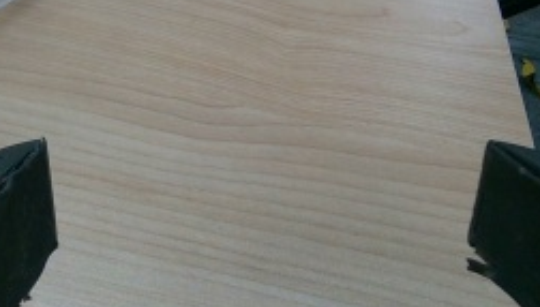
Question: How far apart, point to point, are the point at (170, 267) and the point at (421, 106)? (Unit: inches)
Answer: 5.3 in

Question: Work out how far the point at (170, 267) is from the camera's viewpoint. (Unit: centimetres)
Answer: 15.4 cm

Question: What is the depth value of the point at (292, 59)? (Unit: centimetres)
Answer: 22.7 cm

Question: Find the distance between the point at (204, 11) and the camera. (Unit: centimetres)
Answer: 24.1 cm

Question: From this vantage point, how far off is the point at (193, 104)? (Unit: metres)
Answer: 0.200 m

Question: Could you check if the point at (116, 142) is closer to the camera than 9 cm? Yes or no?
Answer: No

